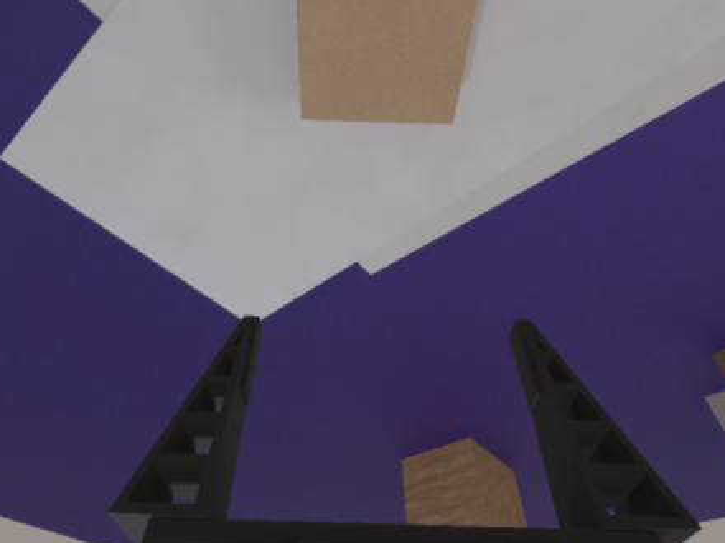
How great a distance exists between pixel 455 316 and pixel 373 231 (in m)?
1.607

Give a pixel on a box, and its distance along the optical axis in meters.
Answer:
(384,30), 0.327 meters

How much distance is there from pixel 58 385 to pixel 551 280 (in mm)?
2393

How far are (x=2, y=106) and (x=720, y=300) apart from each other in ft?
8.703

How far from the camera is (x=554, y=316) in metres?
2.048

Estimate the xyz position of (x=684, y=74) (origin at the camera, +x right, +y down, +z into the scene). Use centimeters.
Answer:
(25.9, -15.9, 39.2)

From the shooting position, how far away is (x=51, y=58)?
1.270 meters

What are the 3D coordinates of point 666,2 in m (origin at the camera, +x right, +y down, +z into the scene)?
(0.221, -0.197, 0.353)

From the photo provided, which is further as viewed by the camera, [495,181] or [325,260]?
[325,260]

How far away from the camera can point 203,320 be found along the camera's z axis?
6.690 ft

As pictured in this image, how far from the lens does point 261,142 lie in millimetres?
424

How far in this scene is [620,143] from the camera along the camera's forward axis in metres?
1.490

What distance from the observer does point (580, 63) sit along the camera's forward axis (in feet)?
1.255

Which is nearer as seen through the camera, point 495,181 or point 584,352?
point 495,181

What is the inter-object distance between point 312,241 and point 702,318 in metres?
2.157

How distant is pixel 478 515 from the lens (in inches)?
97.57

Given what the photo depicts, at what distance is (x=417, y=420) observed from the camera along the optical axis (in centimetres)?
263.4

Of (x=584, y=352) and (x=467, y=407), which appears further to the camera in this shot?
(x=467, y=407)
